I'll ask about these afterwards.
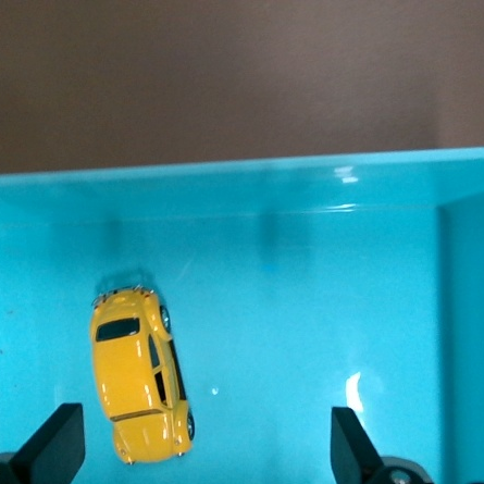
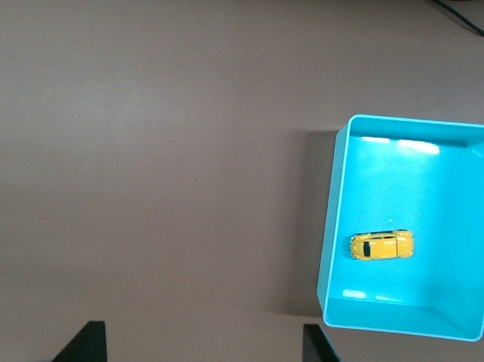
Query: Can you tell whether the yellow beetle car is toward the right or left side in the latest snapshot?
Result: right
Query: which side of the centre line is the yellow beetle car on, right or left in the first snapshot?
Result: left
